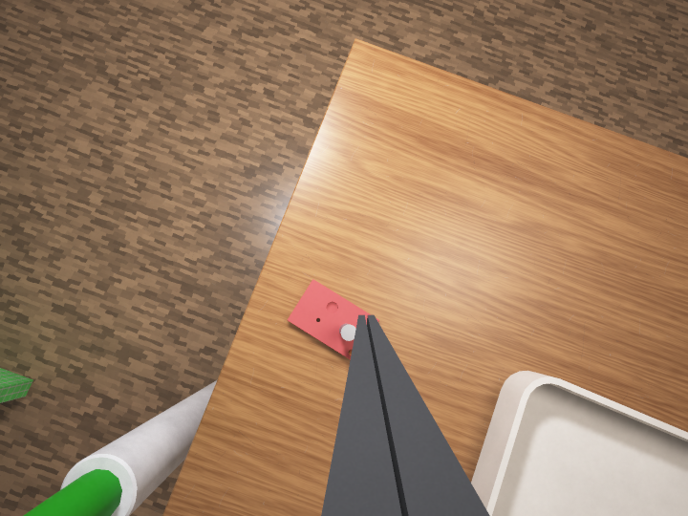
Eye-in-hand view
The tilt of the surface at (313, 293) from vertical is 90 degrees.
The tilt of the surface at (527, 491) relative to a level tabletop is 0 degrees.
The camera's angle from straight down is 10 degrees.
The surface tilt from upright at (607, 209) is 90 degrees.
